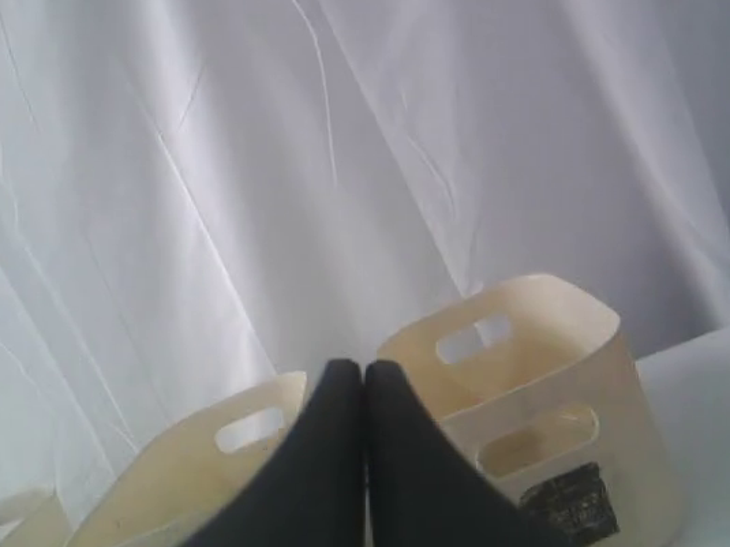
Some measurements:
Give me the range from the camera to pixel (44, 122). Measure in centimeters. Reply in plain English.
The camera sees pixel (44, 122) at a depth of 77.3 centimeters.
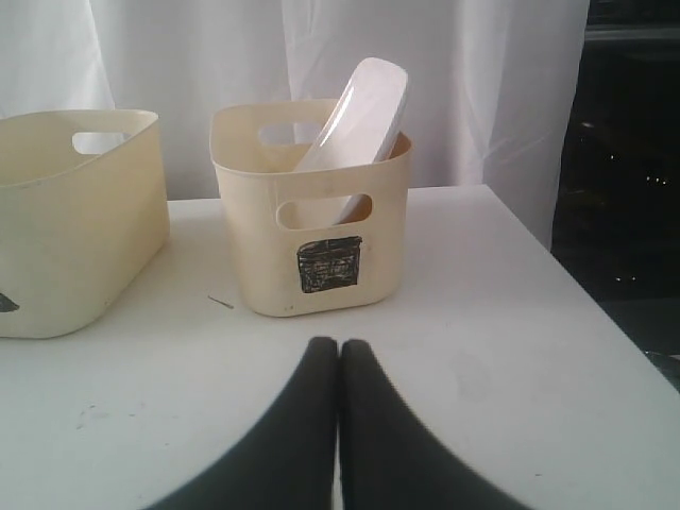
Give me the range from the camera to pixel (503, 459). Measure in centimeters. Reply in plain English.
The camera sees pixel (503, 459) at a depth of 32.3 centimeters.
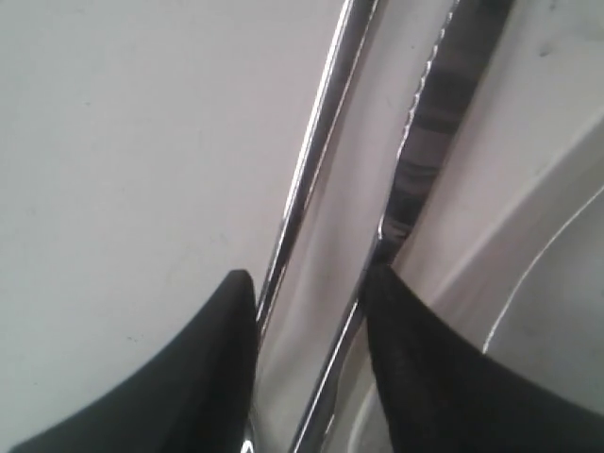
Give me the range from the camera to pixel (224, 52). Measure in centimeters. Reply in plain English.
The camera sees pixel (224, 52) at a depth of 15.4 centimeters.
